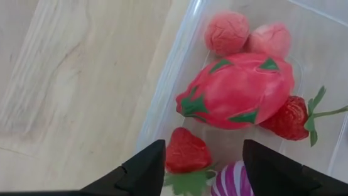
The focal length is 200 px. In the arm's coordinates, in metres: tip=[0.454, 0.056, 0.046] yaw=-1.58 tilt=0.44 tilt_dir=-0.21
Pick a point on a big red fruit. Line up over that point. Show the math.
Big red fruit: pixel (239, 89)
Where the gripper would land: (199, 147)
Offset right in the picture: about 0.019 m
Offset up in the picture: about 0.034 m
Picture right, in the arm's axes = (cos(yaw), sin(yaw)) = (cos(-1.58), sin(-1.58)) = (-0.009, -1.000)
Picture up, in the arm's axes = (-sin(yaw), cos(yaw)) = (1.000, -0.009)
Move = offset right * picture right + offset up * picture up = 0.019 * (-0.009, -1.000) + 0.034 * (1.000, -0.009) = (0.034, -0.019) m
Goal = tip + move = (0.454, 0.056) + (0.034, -0.019) = (0.488, 0.037) m
Distance to move = sqrt(0.034^2 + (-0.019)^2) = 0.039 m
Already lined up (within 0.02 m)? 0.039 >= 0.02, so no
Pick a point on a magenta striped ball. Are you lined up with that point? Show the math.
Magenta striped ball: pixel (236, 195)
Where the gripper would land: (199, 147)
Offset right in the picture: about 0.019 m
Offset up in the picture: about -0.027 m
Picture right, in the arm's axes = (cos(yaw), sin(yaw)) = (cos(-1.58), sin(-1.58)) = (-0.009, -1.000)
Picture up, in the arm's axes = (-sin(yaw), cos(yaw)) = (1.000, -0.009)
Move = offset right * picture right + offset up * picture up = 0.019 * (-0.009, -1.000) + (-0.027) * (1.000, -0.009) = (-0.027, -0.019) m
Goal = tip + move = (0.454, 0.056) + (-0.027, -0.019) = (0.427, 0.037) m
Distance to move = sqrt((-0.027)^2 + (-0.019)^2) = 0.033 m
Lined up (within 0.02 m)? 0.033 >= 0.02, so no
